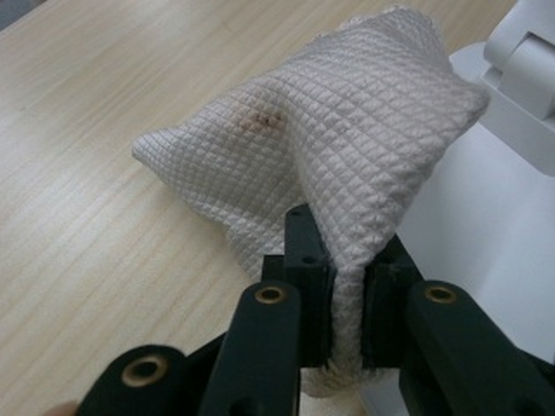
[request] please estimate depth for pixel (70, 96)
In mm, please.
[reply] 232 millimeters
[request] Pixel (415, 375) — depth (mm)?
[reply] 69 millimeters
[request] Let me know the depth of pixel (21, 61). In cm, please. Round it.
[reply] 27 centimeters
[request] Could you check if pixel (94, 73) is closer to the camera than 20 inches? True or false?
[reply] True
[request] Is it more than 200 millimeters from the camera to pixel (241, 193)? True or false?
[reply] False
